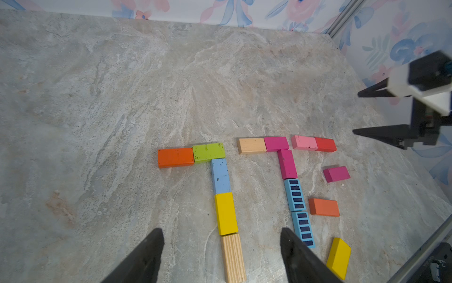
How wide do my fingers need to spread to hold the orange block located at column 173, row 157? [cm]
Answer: 3.0 centimetres.
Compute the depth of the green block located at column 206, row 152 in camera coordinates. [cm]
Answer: 29.9 centimetres.
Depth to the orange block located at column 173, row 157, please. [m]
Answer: 0.280 metres.
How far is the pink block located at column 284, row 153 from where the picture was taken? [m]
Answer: 0.348 metres.
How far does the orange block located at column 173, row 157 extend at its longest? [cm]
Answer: 6.0 centimetres.
